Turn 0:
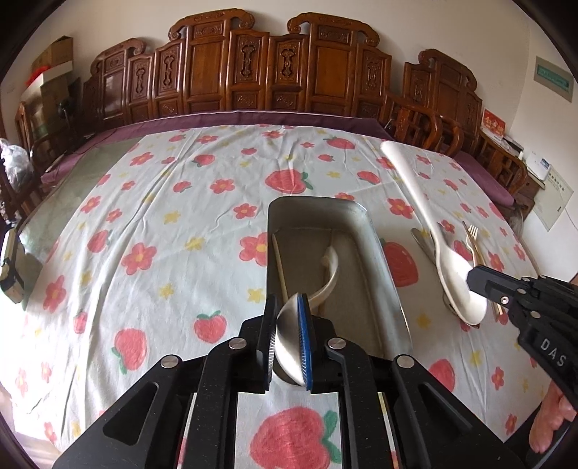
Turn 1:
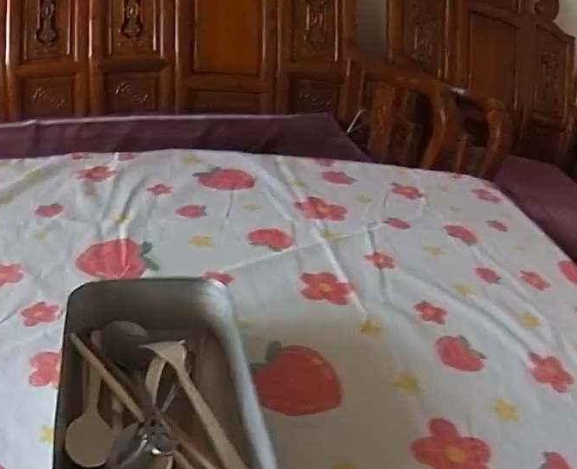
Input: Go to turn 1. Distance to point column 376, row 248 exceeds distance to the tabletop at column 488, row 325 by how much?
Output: Approximately 3.7 inches.
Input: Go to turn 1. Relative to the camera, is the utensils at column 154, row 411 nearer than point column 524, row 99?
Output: Yes.
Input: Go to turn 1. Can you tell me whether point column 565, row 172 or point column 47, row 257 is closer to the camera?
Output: Point column 47, row 257.
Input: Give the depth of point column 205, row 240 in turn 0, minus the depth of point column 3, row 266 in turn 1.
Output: -7.7 inches.
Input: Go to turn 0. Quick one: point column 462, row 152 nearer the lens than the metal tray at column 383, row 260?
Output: No.
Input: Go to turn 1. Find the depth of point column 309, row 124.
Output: Approximately 54.0 inches.
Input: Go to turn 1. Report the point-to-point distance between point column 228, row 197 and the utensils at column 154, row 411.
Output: Approximately 15.5 inches.
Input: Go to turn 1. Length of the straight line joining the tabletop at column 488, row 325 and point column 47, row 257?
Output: Approximately 18.1 inches.
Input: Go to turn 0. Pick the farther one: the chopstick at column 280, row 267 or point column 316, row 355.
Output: The chopstick at column 280, row 267.
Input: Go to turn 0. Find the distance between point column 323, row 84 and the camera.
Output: Approximately 38.3 inches.
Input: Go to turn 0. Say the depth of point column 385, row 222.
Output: Approximately 13.1 inches.
